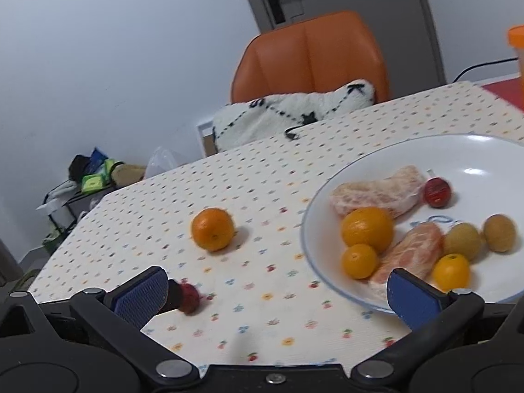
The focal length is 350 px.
In Hebrew reading order, which of the dull yellow-green round fruit at pixel (463, 239) or the orange at pixel (213, 229) would be read first? The dull yellow-green round fruit.
With +z pointing forward from the camera, does the dull yellow-green round fruit at pixel (463, 239) have the lesser z coordinate compared with the orange at pixel (213, 229)? Yes.
A person stands in front of the camera, facing it. Which of their hands, right or left, is nearer to the dull yellow-green round fruit at pixel (463, 239)? Left.
Which side should I shove the white ceramic plate at pixel (494, 175) from, right or left, so it slides out of the frame across the closer side edge? Left.
